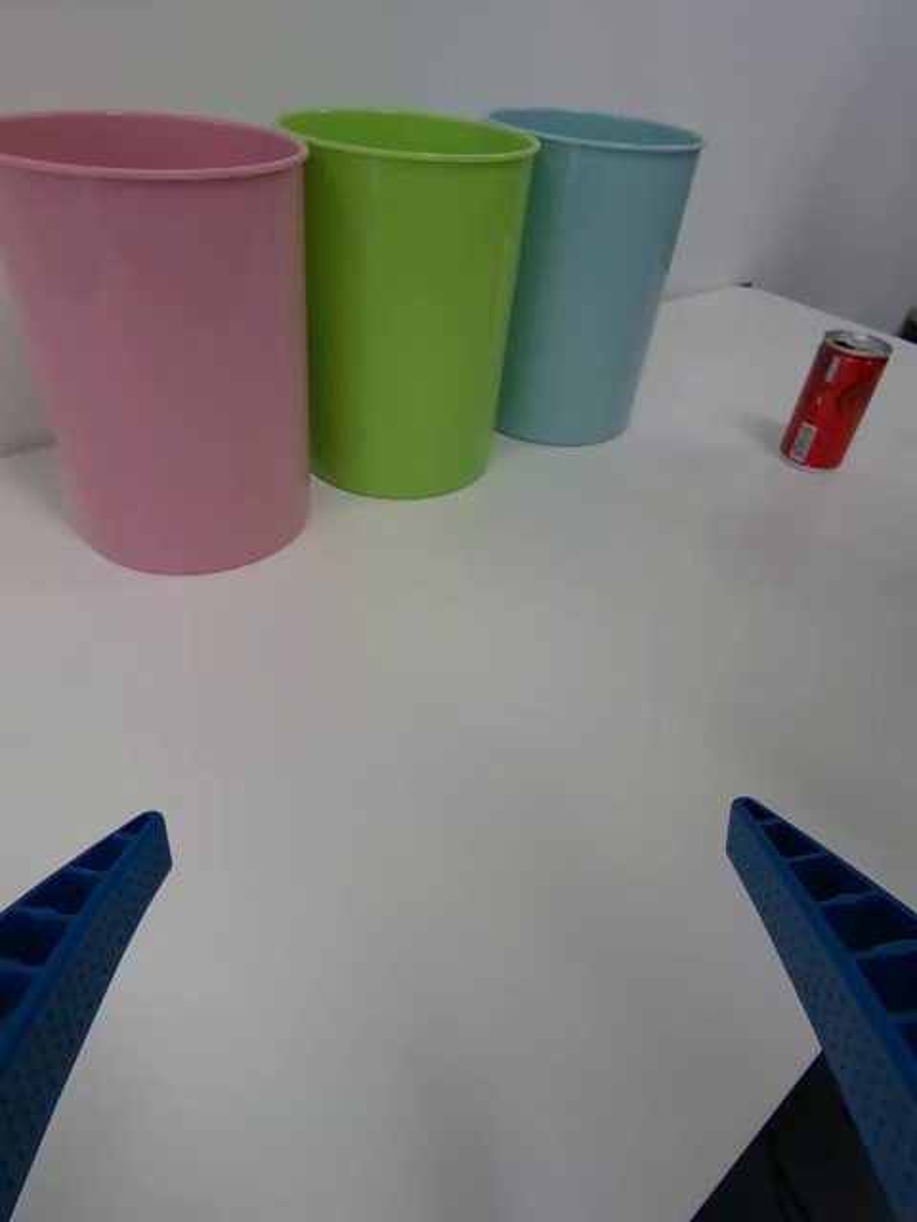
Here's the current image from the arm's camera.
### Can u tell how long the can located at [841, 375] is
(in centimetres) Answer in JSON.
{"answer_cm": 11.2}

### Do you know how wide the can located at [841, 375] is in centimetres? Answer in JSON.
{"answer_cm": 5.3}

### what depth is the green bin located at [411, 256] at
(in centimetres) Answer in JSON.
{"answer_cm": 42.0}

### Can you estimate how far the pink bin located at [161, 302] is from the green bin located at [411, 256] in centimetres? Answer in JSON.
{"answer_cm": 15.0}

